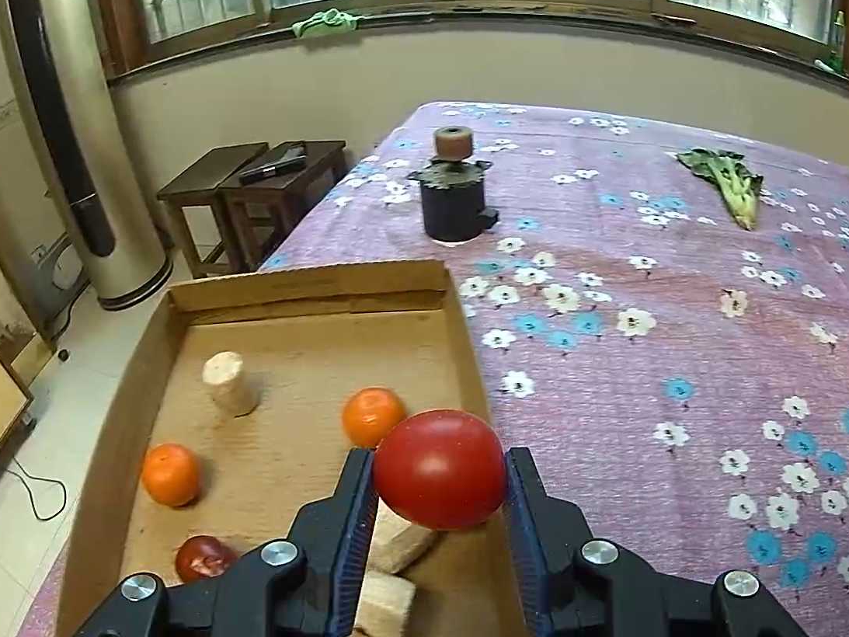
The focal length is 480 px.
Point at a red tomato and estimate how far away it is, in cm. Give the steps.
Location: (440, 480)
Endpoints: (373, 474), (505, 467)
Size in pixels = sqrt((505 - 373)**2 + (474 - 467)**2) = 132 px
True size ~ 3.1 cm
Distance = focal length * true size / size in pixels = 480 * 3.1 / 132 = 11.3 cm
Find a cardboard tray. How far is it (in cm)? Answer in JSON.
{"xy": [314, 294], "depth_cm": 32.3}
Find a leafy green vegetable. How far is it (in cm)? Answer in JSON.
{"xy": [726, 179], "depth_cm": 46.7}
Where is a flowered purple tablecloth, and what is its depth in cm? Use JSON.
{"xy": [694, 373], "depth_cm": 28.6}
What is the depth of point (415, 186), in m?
0.50
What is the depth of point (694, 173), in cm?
50.7
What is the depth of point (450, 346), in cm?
31.1
